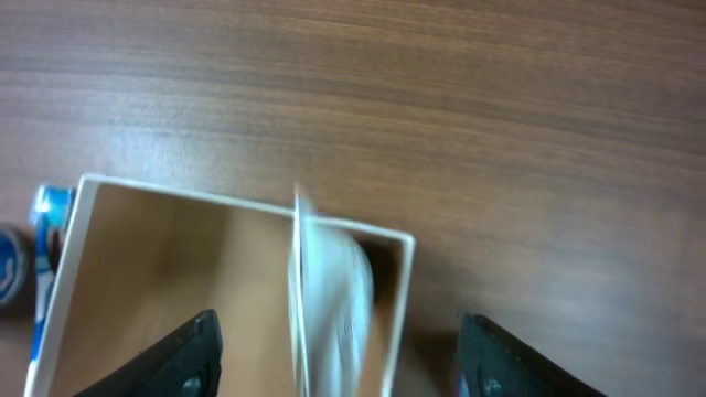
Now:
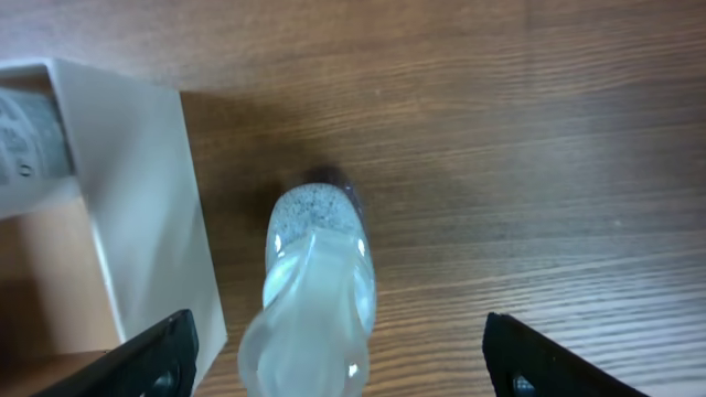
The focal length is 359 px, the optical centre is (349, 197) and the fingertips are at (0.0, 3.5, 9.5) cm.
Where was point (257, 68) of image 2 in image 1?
[461, 237]
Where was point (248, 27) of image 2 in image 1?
[464, 204]
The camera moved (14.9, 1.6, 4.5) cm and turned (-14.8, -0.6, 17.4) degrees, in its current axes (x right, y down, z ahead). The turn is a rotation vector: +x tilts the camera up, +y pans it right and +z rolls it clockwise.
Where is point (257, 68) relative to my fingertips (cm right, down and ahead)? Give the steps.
In image 1: (461, 237)
Lens distortion: small
Without the rotation = (461, 237) rotated by (14.8, 0.6, -17.4) degrees = (460, 108)
Parallax in x = 460 - 257 = 203 px
Pixels from centre = 460 - 349 = 111 px
Depth = (focal length × move right - pixels from centre × move ahead) / parallax = (359 × 14.9 - 111 × 4.5) / 203 = (5349.1 - 499.5) / 203 = 4849.6 / 203 = 23.9 cm
Right of the camera = (x - centre x) × depth / focal length = (257 - 349) × 23.9 / 359 = -6.1 cm
Down from the camera = (y - centre y) × depth / focal length = (68 - 197) × 23.9 / 359 = -8.6 cm
From the fingertips = (right, down, depth) - fingertips = (-6.1, -8.6, 23.9) - (0.0, 3.5, 9.5) = (-6.1, -12.1, 14.4) cm
Is that point where the fingertips would close? no
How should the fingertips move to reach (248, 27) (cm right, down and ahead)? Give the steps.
In image 1: (464, 204)
Lens distortion: small
Without the rotation = (464, 204) rotated by (14.8, 0.6, -17.4) degrees = (455, 73)
Parallax in x = 455 - 248 = 207 px
Pixels from centre = 455 - 349 = 106 px
Depth = (focal length × move right - pixels from centre × move ahead) / parallax = (359 × 14.9 - 106 × 4.5) / 207 = (5349.1 - 477) / 207 = 4872.1 / 207 = 23.5 cm
Right of the camera = (x - centre x) × depth / focal length = (248 - 349) × 23.5 / 359 = -6.6 cm
Down from the camera = (y - centre y) × depth / focal length = (27 - 197) × 23.5 / 359 = -11.1 cm
From the fingertips = (right, down, depth) - fingertips = (-6.6, -11.1, 23.5) - (0.0, 3.5, 9.5) = (-6.6, -14.6, 14.0) cm
Is that point where the fingertips would close? no
